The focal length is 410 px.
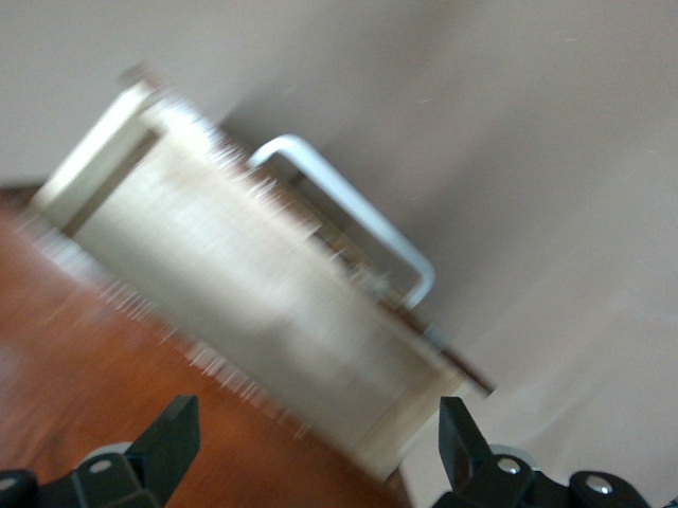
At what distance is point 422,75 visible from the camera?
1.424 feet

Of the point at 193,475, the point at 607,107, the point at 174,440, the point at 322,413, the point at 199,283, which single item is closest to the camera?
the point at 174,440

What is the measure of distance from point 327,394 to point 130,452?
0.843 feet

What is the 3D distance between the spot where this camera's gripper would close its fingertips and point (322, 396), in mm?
204

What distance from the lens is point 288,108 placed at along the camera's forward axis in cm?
42.3

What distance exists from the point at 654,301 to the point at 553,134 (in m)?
0.269

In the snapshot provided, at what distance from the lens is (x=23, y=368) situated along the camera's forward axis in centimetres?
23.8

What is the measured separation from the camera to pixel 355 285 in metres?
0.319

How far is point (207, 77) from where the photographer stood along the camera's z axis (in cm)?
40.6

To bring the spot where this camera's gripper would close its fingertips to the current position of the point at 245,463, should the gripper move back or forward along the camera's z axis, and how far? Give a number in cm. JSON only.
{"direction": "forward", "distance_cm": 10.8}

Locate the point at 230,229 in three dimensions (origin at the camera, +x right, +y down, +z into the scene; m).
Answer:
(-0.087, -0.023, 0.321)

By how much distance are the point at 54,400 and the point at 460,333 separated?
0.413 metres

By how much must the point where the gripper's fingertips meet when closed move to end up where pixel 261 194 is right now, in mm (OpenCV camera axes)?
(-43, -105, 107)

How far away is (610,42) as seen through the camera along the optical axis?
45.4cm

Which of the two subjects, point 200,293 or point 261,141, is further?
point 261,141

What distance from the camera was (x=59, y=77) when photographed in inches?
15.29

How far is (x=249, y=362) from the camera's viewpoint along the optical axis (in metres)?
0.343

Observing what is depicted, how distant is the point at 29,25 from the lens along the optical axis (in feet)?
1.235

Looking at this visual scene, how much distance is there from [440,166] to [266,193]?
9.87 inches

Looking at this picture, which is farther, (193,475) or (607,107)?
(607,107)

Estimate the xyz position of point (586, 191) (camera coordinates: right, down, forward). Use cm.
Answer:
(29.3, -8.1, 48.9)

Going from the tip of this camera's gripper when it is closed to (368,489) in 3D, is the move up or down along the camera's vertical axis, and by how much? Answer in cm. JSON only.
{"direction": "down", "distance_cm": 10.3}

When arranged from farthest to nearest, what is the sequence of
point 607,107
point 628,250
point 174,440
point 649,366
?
1. point 649,366
2. point 628,250
3. point 607,107
4. point 174,440

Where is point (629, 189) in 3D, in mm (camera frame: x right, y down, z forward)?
(351, -84, 497)

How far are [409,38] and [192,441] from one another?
423mm

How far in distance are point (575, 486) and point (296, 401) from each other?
0.286 m

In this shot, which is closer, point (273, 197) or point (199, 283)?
point (273, 197)
